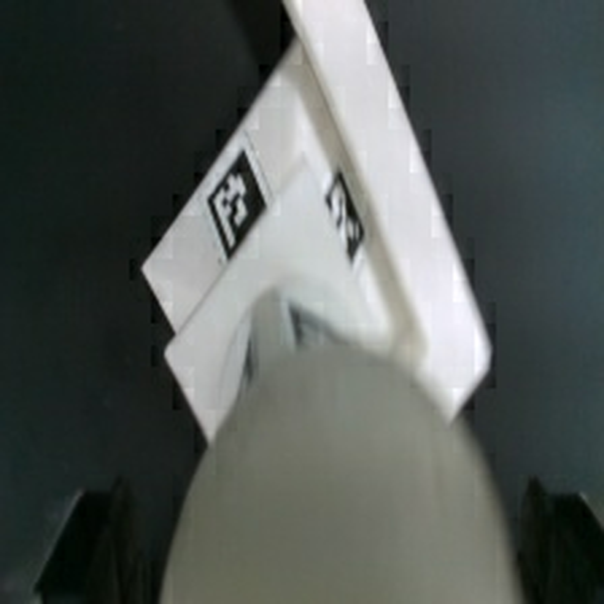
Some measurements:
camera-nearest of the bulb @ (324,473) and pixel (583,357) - The bulb @ (324,473).
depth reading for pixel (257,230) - 5.3 in.
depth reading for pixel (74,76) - 7.0 in.
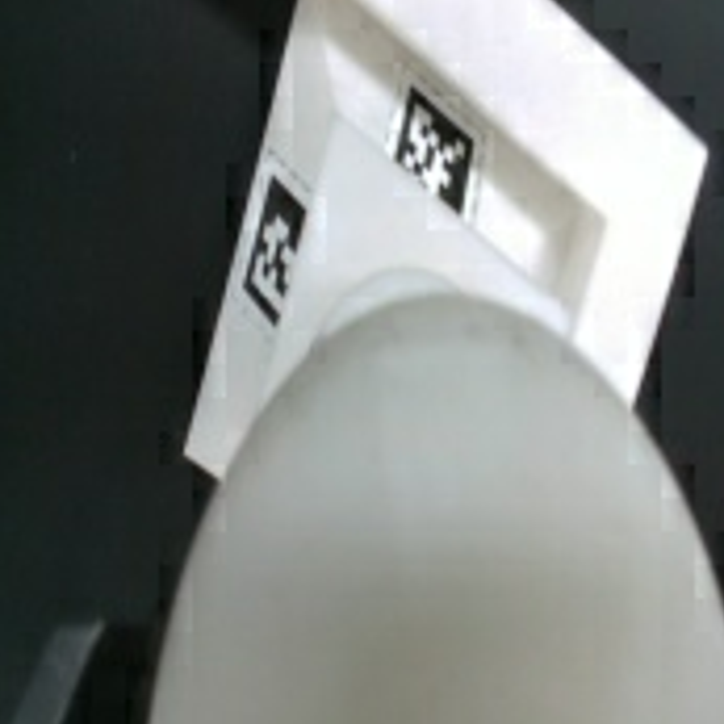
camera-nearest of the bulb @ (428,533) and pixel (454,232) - The bulb @ (428,533).
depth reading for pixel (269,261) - 7.3 in.
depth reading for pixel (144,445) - 8.1 in.
